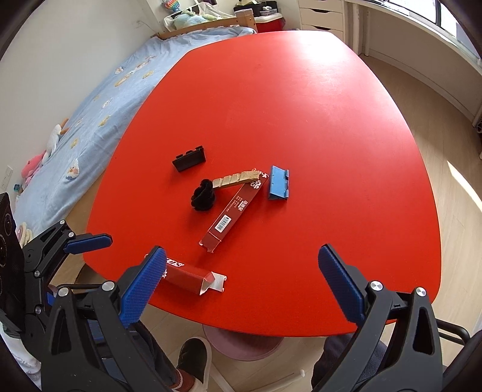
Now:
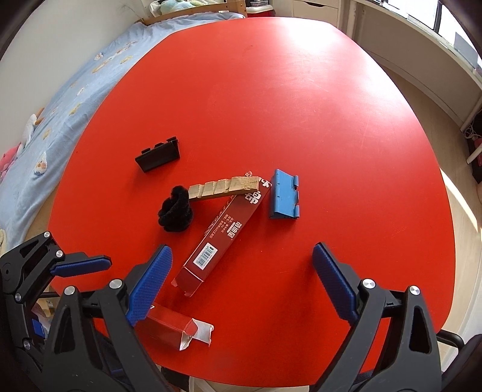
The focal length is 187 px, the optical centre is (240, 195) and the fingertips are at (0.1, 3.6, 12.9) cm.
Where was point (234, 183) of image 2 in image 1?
[243, 175]
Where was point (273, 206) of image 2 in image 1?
[269, 190]
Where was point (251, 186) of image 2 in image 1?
[254, 177]
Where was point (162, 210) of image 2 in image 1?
[194, 195]
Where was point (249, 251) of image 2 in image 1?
[253, 221]
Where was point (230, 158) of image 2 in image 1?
[242, 159]
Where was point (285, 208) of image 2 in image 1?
[278, 191]
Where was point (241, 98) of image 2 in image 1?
[252, 112]
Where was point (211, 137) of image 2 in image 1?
[228, 144]
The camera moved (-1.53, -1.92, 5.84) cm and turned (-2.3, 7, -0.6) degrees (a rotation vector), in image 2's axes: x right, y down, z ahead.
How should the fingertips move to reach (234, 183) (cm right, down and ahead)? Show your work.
Match in image 1: (243, 175)
Lens distortion: small
Without the rotation = (243, 175) rotated by (2.3, -7, 0.6) degrees = (220, 167)
Parallax in y = 167 - 183 = -16 px
Pixels from centre = 167 - 195 = -28 px
Depth = (focal length * move down - pixels from centre * move ahead) / parallax = (187 * (-1.92) - (-28) * 5.84) / (-16) = (-359.04 - (-163.52)) / (-16) = -195.52 / (-16) = 12.2 cm
Right of the camera = (x - centre x) * depth / focal length = (234 - 240) * 12.2 / 187 = -0.4 cm
Down from the camera = (y - centre y) * depth / focal length = (183 - 195) * 12.2 / 187 = -0.8 cm
Offset = (right, down, depth) - fingertips = (-0.4, -0.8, 12.2) - (0.1, 3.6, 12.9) = (-0.5, -4.4, -0.7) cm
Would closing now pinch that exact spot? no
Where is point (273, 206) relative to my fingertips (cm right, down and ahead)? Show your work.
Match in image 1: (269, 190)
Lens distortion: small
Without the rotation = (269, 190) rotated by (2.3, -7, 0.6) degrees = (246, 183)
Parallax in x = 246 - 273 = -27 px
Pixels from centre = 246 - 240 = 6 px
Depth = (focal length * move right - pixels from centre * move ahead) / parallax = (187 * (-1.53) - 6 * 5.84) / (-27) = (-286.11 - 35.04) / (-27) = -321.15 / (-27) = 11.9 cm
Right of the camera = (x - centre x) * depth / focal length = (273 - 240) * 11.9 / 187 = 2.1 cm
Down from the camera = (y - centre y) * depth / focal length = (206 - 195) * 11.9 / 187 = 0.7 cm
Offset = (right, down, depth) - fingertips = (2.1, 0.7, 11.9) - (0.1, 3.6, 12.9) = (2.0, -2.9, -1.0) cm
Would closing now pinch that exact spot? no
